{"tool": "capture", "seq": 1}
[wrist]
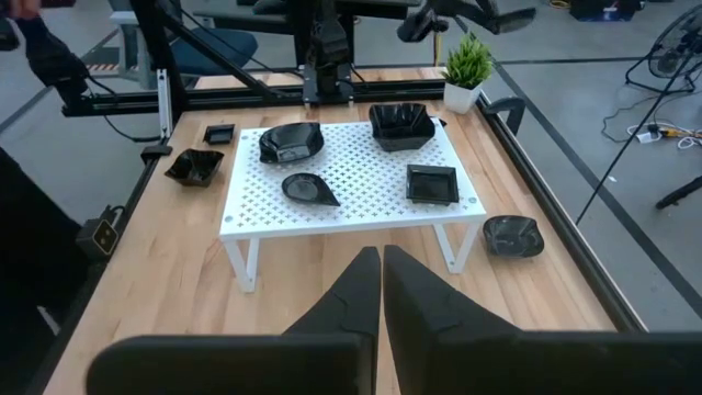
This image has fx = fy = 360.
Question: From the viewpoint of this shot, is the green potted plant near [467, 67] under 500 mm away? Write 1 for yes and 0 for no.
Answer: 0

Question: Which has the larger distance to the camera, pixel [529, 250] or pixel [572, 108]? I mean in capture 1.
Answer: pixel [572, 108]

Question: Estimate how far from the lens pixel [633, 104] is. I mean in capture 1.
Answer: 2512 mm

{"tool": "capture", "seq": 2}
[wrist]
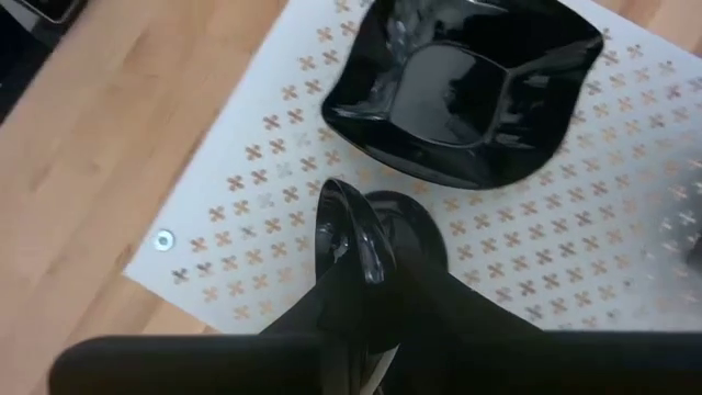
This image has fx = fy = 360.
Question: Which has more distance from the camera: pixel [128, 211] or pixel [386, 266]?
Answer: pixel [128, 211]

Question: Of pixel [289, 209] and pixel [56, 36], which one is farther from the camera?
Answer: pixel [56, 36]

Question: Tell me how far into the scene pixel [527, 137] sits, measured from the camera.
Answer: 138 mm

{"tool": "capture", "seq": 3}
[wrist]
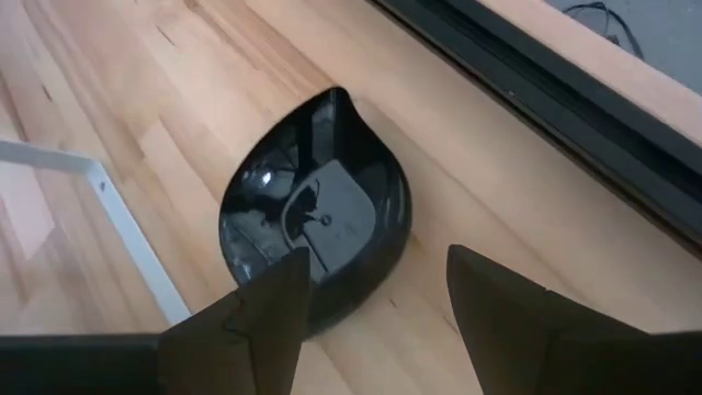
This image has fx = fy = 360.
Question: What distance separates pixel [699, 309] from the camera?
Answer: 110 mm

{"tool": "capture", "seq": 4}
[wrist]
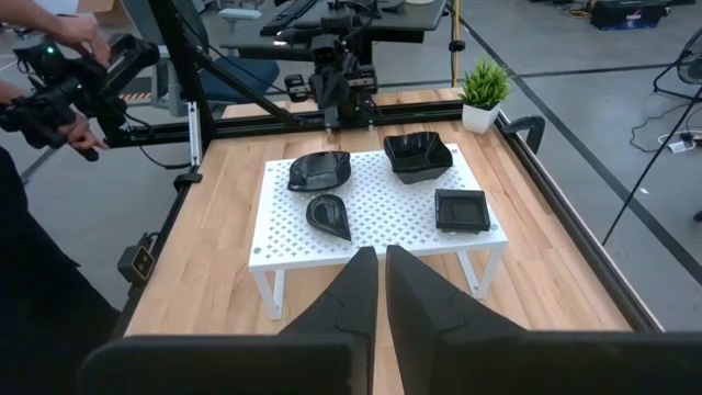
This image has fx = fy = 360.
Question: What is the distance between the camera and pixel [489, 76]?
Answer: 771 mm

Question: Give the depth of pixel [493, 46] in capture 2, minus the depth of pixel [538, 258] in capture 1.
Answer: -403 mm

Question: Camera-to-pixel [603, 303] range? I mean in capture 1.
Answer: 489 mm

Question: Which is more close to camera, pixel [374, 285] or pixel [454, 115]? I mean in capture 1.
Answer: pixel [374, 285]

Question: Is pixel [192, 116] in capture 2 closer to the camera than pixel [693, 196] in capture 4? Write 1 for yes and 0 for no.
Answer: 1

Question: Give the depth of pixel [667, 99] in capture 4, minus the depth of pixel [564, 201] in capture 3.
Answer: 2457 mm

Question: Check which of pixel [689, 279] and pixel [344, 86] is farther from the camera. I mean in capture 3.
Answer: pixel [344, 86]

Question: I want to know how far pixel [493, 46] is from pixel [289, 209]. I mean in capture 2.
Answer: 109 mm

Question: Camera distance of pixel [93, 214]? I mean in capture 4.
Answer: 1946 mm

